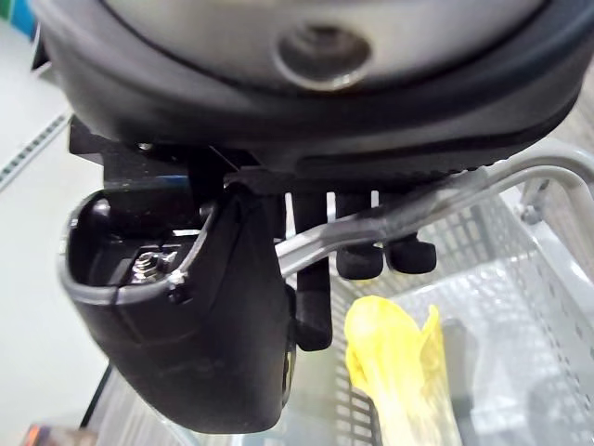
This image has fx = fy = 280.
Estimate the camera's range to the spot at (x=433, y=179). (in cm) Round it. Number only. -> 9
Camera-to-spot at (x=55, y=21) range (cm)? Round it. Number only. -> 4
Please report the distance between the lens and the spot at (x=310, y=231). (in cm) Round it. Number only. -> 10
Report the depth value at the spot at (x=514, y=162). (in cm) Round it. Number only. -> 9
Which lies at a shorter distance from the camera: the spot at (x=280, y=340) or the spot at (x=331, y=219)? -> spot at (x=280, y=340)
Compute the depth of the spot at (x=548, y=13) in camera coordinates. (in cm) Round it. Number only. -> 4
